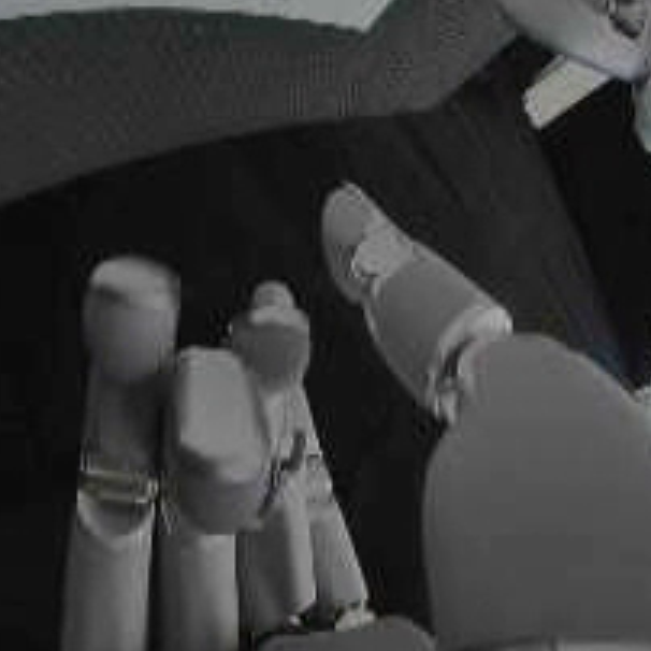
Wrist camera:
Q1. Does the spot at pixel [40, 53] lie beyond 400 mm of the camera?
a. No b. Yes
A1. a

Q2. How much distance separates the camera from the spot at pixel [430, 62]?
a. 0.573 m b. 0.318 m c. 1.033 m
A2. a

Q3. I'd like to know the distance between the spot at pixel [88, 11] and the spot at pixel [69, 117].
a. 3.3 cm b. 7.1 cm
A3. b

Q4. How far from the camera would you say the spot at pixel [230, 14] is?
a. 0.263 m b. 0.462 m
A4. a

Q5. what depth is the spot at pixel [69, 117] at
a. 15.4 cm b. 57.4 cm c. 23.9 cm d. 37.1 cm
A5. c

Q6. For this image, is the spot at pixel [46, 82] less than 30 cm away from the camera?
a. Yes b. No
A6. a

